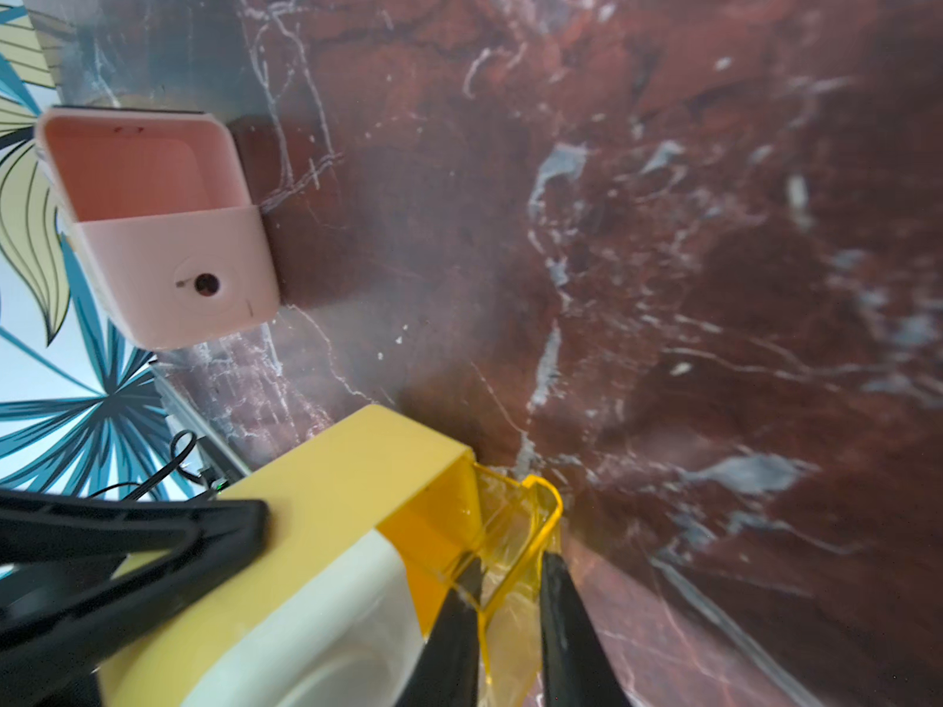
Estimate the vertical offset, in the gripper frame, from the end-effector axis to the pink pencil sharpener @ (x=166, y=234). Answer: Up 0.059 m
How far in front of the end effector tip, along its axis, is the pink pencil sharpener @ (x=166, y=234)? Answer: 0.080 m
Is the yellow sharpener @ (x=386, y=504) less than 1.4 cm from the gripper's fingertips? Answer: No
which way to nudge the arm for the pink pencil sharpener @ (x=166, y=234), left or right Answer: Left
